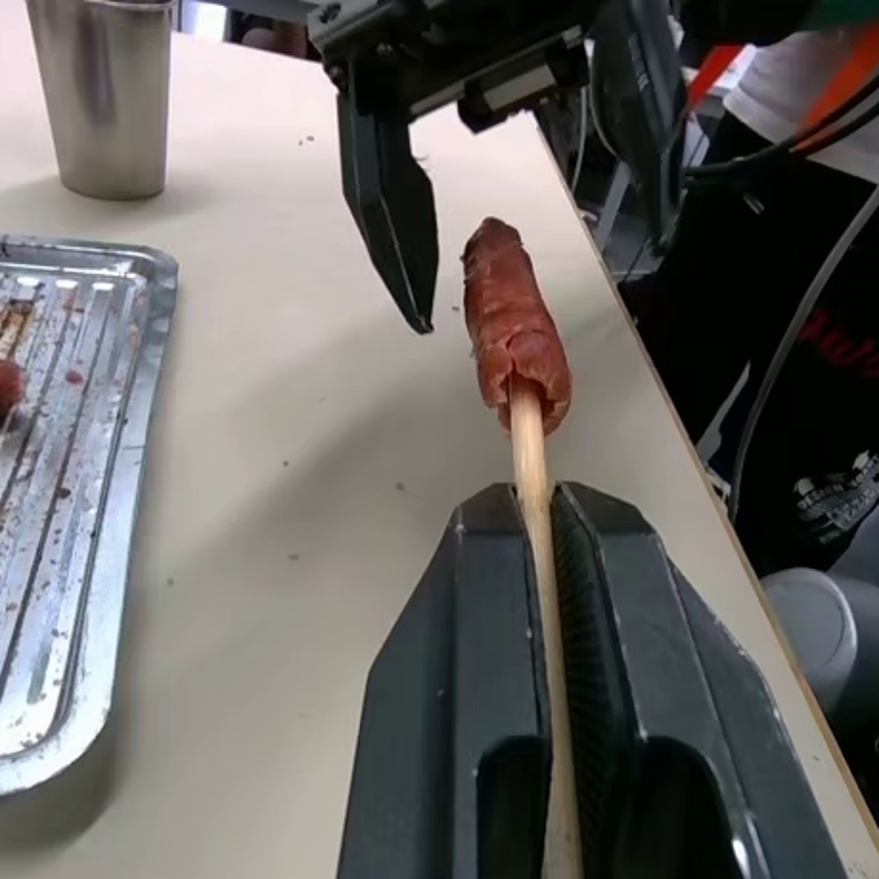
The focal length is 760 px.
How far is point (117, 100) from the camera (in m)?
0.359
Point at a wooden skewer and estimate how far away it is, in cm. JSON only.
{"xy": [556, 851], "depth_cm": 6.8}
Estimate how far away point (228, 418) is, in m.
0.262
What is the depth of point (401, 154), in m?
0.209
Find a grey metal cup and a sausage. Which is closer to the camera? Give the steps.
Grey metal cup: at (102, 48), depth: about 34.1 cm
Sausage: at (510, 326), depth: about 13.3 cm
Depths: 13.3 < 34.1
Closer to the camera: sausage
